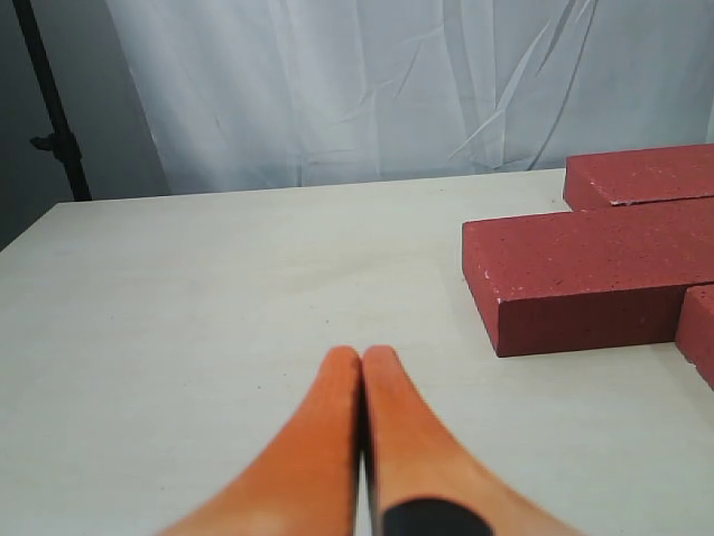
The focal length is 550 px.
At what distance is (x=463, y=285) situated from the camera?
48.0cm

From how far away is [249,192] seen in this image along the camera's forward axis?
701 mm

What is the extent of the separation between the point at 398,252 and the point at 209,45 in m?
0.33

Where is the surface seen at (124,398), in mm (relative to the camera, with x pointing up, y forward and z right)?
(-92, 397, -164)

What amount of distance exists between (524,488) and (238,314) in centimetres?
26.4

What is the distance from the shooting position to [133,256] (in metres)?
0.58

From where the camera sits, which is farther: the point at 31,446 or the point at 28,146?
the point at 28,146

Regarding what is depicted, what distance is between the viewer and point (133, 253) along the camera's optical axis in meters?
0.58

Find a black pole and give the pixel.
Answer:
(49, 105)

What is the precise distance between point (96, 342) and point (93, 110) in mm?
374

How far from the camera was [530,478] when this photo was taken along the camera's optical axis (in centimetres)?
31.5

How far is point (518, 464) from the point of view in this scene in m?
0.32

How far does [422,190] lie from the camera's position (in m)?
0.66

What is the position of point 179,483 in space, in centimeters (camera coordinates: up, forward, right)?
(-12.6, 33.2, -10.4)

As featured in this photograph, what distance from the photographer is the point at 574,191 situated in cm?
56.3

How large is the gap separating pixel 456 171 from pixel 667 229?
1.000 ft

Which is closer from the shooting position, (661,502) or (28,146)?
(661,502)
